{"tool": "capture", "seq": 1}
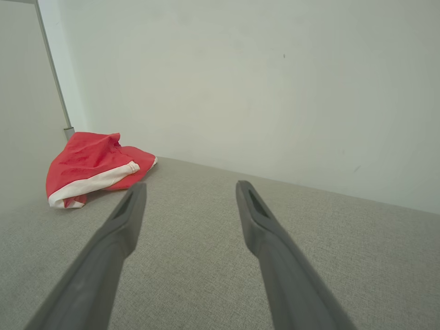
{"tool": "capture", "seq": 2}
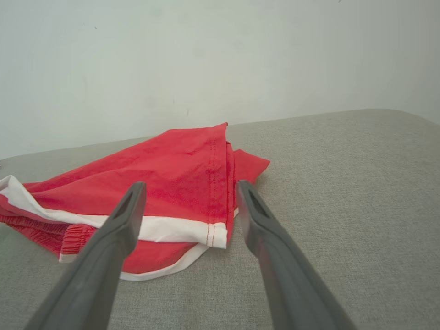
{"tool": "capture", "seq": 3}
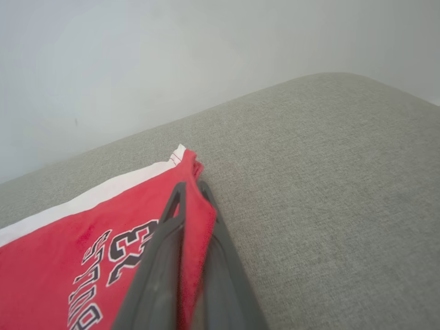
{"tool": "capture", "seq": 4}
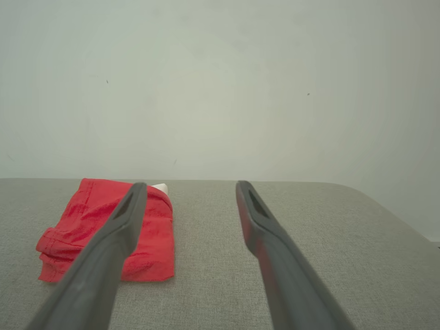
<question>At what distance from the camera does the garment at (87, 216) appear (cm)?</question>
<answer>27.5 centimetres</answer>
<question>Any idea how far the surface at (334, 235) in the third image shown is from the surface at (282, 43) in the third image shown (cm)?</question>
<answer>40.5 centimetres</answer>
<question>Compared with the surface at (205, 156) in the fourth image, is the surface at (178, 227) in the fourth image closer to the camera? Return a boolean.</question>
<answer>True</answer>
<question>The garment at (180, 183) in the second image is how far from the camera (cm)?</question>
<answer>23.1 centimetres</answer>
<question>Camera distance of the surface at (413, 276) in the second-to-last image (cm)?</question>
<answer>12.3 centimetres</answer>
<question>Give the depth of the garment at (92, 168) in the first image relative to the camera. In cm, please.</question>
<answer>41.9 centimetres</answer>
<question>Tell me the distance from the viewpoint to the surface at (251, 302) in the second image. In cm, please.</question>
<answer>17.0 centimetres</answer>
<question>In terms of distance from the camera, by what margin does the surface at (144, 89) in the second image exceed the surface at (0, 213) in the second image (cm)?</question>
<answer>38.6 centimetres</answer>
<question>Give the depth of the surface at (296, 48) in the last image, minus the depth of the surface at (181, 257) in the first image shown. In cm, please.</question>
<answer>36.0 centimetres</answer>
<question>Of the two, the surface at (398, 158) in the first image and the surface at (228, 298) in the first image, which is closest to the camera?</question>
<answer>The surface at (228, 298) in the first image</answer>
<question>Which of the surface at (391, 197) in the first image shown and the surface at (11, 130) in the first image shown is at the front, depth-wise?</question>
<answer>The surface at (391, 197) in the first image shown</answer>
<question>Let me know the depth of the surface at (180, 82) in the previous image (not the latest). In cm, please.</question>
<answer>43.8 centimetres</answer>
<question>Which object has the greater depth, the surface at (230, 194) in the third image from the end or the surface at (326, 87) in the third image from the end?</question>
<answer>The surface at (326, 87) in the third image from the end</answer>
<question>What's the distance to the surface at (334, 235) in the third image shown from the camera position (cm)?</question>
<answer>15.0 centimetres</answer>
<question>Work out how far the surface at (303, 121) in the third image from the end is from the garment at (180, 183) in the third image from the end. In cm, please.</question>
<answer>32.1 centimetres</answer>
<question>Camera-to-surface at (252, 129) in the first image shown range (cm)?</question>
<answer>64.4 centimetres</answer>
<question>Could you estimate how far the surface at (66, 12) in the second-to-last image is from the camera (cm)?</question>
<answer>34.2 centimetres</answer>
